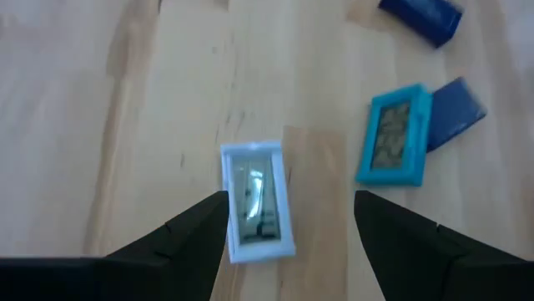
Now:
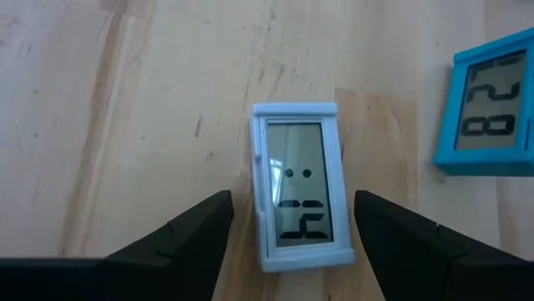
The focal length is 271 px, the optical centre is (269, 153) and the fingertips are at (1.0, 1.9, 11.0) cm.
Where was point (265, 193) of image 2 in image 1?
[232, 207]
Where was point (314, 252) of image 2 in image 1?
[267, 249]
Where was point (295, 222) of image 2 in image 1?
[254, 227]
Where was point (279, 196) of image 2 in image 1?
[243, 209]
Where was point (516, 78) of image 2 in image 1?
[404, 118]
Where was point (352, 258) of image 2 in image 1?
[294, 253]
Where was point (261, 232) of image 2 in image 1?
[229, 235]
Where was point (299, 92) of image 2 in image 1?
[256, 130]
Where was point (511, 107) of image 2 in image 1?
[402, 139]
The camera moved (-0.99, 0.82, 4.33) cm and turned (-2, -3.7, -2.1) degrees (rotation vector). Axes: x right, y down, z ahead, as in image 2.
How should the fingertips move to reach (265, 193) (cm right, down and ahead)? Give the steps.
In image 1: (232, 207)
Lens distortion: small
Without the rotation = (232, 207) rotated by (2, 3.7, 2.1) degrees = (248, 196)
Parallax in x = 248 - 265 = -17 px
Pixels from centre = 248 - 269 = -21 px
Depth = (focal length * move right - pixels from centre * move ahead) / parallax = (271 * (-0.99) - (-21) * 4.33) / (-17) = (-268.29 - (-90.93)) / (-17) = -177.36 / (-17) = 10.4 cm
Right of the camera = (x - centre x) * depth / focal length = (265 - 269) * 10.4 / 271 = -0.2 cm
Down from the camera = (y - centre y) * depth / focal length = (193 - 153) * 10.4 / 271 = 1.5 cm
Offset = (right, down, depth) - fingertips = (-0.2, 1.5, 10.4) - (1.0, 1.9, 11.0) = (-1.2, -0.4, -0.6) cm
Between the fingers? yes
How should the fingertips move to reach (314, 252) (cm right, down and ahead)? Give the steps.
In image 1: (267, 249)
Lens distortion: small
Without the rotation = (267, 249) rotated by (2, 3.7, 2.1) degrees = (281, 239)
Parallax in x = 281 - 314 = -33 px
Pixels from centre = 281 - 269 = 12 px
Depth = (focal length * move right - pixels from centre * move ahead) / parallax = (271 * (-0.99) - 12 * 4.33) / (-33) = (-268.29 - 51.96) / (-33) = -320.25 / (-33) = 9.7 cm
Right of the camera = (x - centre x) * depth / focal length = (314 - 269) * 9.7 / 271 = 1.6 cm
Down from the camera = (y - centre y) * depth / focal length = (252 - 153) * 9.7 / 271 = 3.5 cm
Offset = (right, down, depth) - fingertips = (1.6, 3.5, 9.7) - (1.0, 1.9, 11.0) = (0.6, 1.6, -1.3) cm
Between the fingers? maybe
